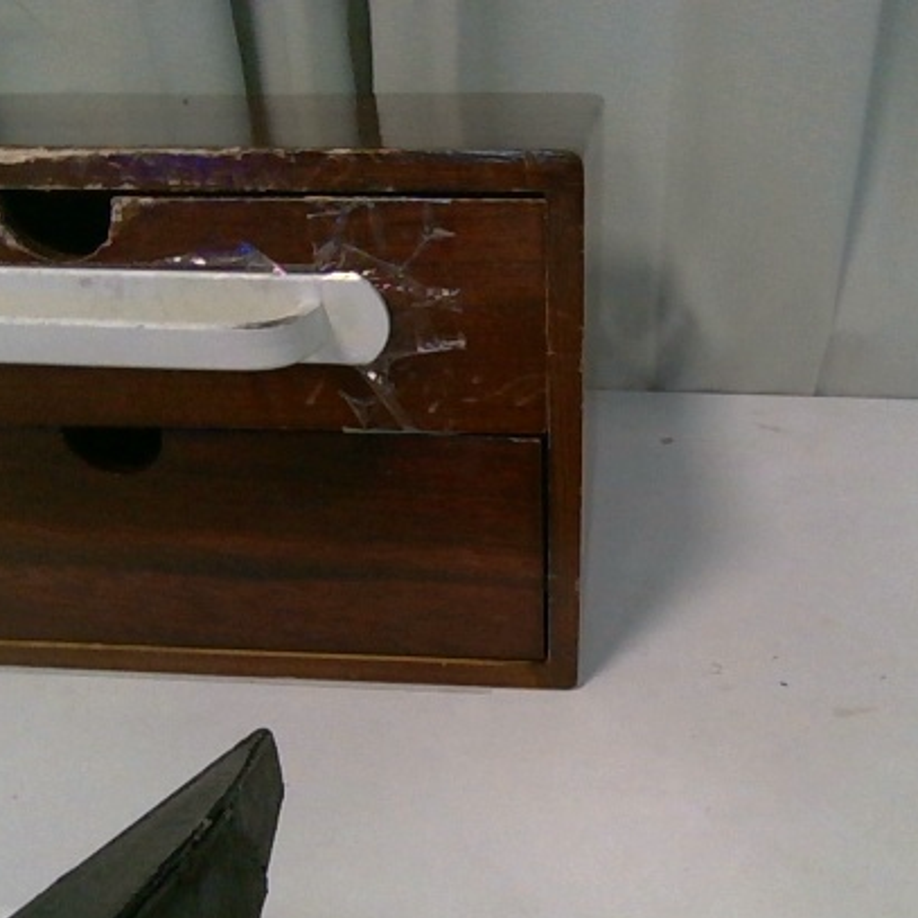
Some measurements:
From the wrist camera view, how far is the white handle located at (89, 316) from the fingertips, in centimetres?
approx. 28.1 centimeters
What is the distance that the fingertips are from the drawer located at (219, 551), in centimetres?
approx. 29.7 centimeters
